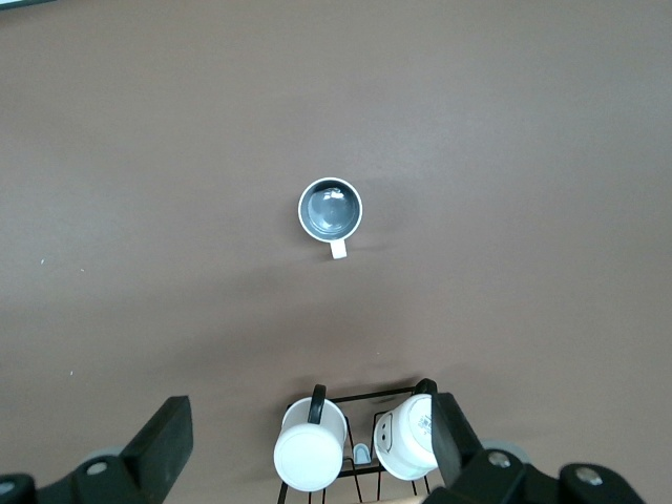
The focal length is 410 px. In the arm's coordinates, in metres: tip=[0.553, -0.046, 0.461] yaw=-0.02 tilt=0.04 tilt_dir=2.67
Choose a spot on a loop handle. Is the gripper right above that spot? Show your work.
Loop handle: at (338, 250)
Where the gripper would land: (339, 263)
Offset right in the image ≈ 0.001 m
Offset up in the image ≈ 0.025 m
Image right, in the arm's axes = (cos(yaw), sin(yaw)) = (cos(-0.02), sin(-0.02)) = (1.000, -0.020)
Image up, in the arm's axes = (-sin(yaw), cos(yaw)) = (0.020, 1.000)
Move = offset right * image right + offset up * image up = 0.001 * (1.000, -0.020) + 0.025 * (0.020, 1.000) = (0.002, 0.025) m
Goal = tip + move = (0.553, -0.046) + (0.002, 0.025) = (0.555, -0.021) m
Length of the move = sqrt(0.002^2 + 0.025^2) = 0.025 m
Lined up (within 0.02 m)? 0.025 >= 0.02, so no
